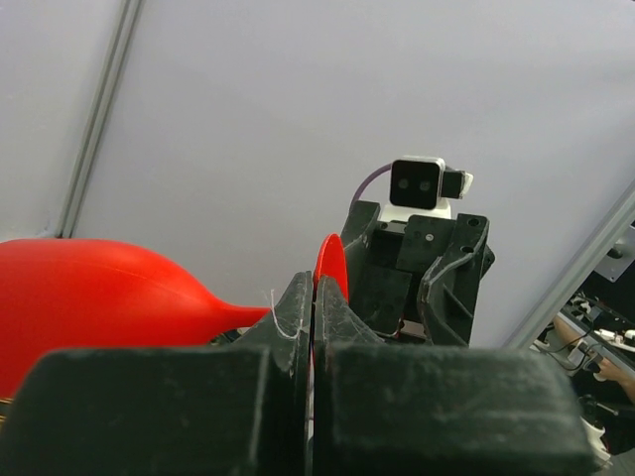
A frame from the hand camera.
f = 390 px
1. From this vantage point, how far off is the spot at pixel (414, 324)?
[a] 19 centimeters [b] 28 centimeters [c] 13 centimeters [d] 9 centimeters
b
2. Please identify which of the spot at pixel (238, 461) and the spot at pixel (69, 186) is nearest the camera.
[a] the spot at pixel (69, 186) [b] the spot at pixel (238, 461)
b
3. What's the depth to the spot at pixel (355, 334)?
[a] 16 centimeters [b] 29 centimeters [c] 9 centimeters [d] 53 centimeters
c
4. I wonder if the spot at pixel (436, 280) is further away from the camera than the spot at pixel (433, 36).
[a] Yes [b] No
b
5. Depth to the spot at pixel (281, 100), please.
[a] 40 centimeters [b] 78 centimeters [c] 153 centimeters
b
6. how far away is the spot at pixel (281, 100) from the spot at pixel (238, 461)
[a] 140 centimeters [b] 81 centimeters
b
